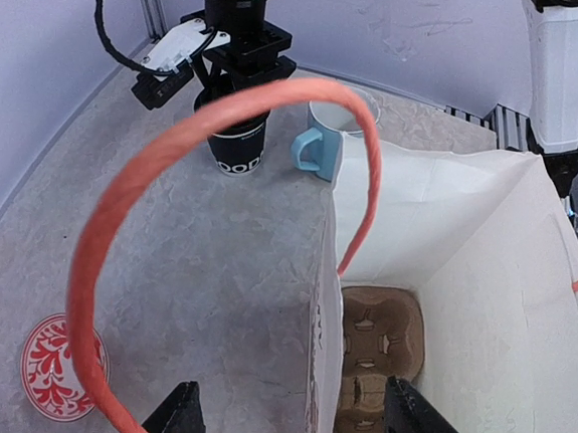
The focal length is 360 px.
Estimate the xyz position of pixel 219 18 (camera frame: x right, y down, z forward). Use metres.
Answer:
(-0.061, -0.175, 0.278)

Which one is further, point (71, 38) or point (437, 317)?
point (71, 38)

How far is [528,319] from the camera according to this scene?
0.16m

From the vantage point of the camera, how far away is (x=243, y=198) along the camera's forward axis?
45.7cm

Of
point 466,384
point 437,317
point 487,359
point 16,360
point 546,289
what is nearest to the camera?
point 546,289

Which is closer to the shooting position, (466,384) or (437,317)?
(466,384)

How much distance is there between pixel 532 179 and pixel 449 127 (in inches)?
16.51

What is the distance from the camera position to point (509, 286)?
18.2 centimetres

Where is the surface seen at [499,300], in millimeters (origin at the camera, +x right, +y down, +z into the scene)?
(132, 53, 193)

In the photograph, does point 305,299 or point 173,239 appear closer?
point 305,299

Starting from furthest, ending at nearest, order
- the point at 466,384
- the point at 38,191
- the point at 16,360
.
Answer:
the point at 38,191 → the point at 16,360 → the point at 466,384

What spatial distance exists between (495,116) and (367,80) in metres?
0.26

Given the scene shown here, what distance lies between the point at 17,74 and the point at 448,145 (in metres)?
0.69

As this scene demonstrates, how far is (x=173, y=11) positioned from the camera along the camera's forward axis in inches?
25.73

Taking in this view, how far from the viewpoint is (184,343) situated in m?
0.36

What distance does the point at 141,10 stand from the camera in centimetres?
62.7

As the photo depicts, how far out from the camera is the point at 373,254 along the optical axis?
0.28 m

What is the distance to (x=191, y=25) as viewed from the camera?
0.945ft

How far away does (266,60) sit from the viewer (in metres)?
0.30

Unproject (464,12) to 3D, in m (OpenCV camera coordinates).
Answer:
(0.285, -0.332, 0.463)

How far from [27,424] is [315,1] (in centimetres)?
77.2

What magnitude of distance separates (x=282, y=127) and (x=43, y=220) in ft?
1.27

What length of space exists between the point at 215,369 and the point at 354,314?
15.8cm
